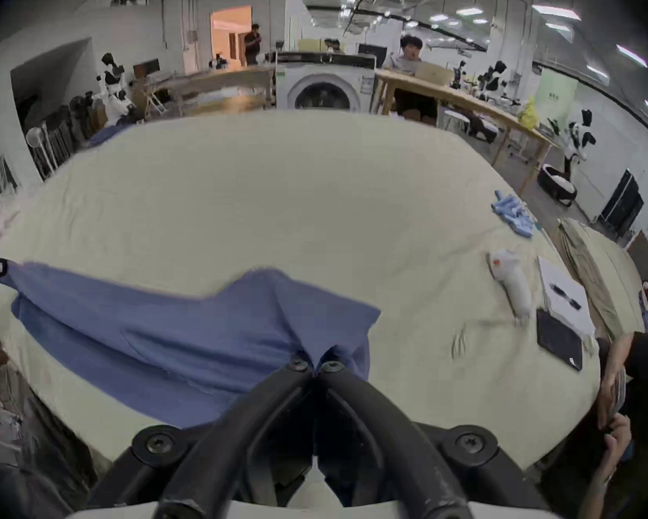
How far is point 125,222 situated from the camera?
12.11 inches

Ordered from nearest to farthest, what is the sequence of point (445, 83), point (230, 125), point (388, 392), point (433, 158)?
1. point (388, 392)
2. point (433, 158)
3. point (230, 125)
4. point (445, 83)

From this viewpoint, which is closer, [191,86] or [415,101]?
[191,86]

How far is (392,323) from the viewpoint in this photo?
0.807 ft

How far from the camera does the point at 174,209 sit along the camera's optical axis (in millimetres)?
338

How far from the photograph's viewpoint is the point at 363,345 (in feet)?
0.72

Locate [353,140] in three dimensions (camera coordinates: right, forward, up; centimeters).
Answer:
(8.8, 58.5, 34.1)

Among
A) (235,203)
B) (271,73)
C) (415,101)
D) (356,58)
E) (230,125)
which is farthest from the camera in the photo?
(415,101)

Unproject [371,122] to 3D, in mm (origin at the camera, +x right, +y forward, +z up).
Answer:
(186, 739, 515)

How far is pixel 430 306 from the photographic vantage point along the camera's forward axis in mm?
262

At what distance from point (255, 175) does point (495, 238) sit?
1.654 ft

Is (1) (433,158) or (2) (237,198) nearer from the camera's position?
(2) (237,198)

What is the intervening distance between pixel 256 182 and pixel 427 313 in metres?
0.36

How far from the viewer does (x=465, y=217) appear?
1.305 ft

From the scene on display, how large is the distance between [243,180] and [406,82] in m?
1.26

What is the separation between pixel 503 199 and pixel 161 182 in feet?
2.72

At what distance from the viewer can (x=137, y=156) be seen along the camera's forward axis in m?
0.50

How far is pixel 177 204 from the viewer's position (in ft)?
1.14

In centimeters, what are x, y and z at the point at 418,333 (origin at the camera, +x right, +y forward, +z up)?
(11.0, 23.9, -8.6)

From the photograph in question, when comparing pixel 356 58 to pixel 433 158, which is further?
pixel 356 58

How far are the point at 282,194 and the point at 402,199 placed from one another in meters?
0.23

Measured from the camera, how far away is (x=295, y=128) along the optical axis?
0.62m

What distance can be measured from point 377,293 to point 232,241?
21.0 centimetres
